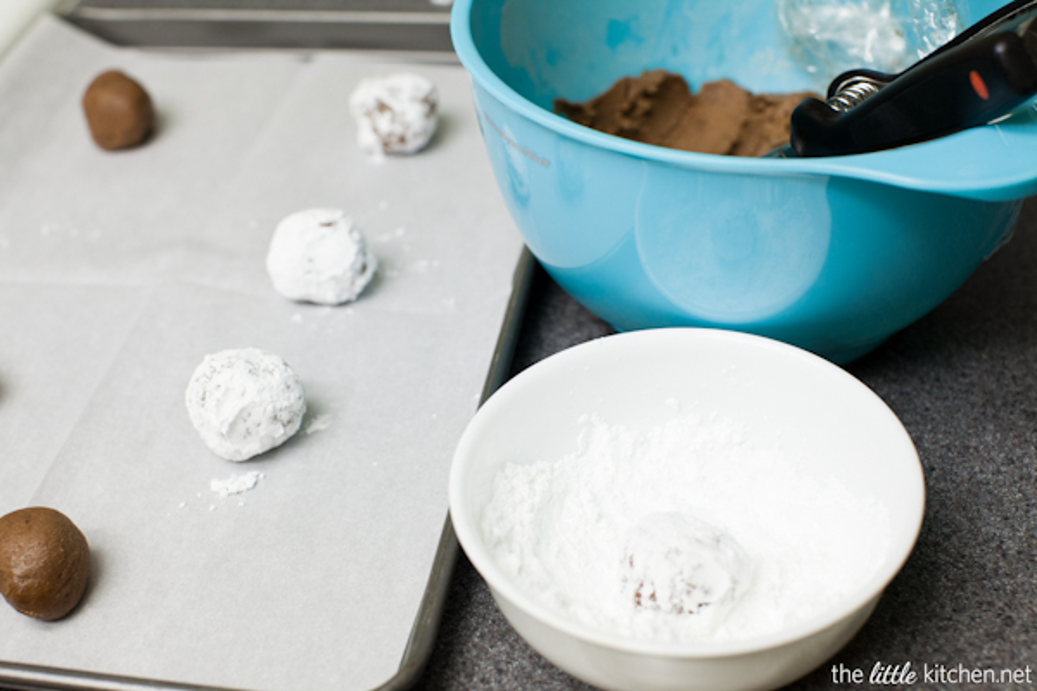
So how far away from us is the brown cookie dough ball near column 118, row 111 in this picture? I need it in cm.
53.7
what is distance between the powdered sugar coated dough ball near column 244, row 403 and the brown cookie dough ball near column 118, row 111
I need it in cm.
18.9
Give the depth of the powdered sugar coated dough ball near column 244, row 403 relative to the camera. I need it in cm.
40.3
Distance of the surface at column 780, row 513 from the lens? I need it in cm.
37.2
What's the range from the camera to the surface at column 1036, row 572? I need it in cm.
37.4
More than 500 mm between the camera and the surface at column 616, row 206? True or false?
false
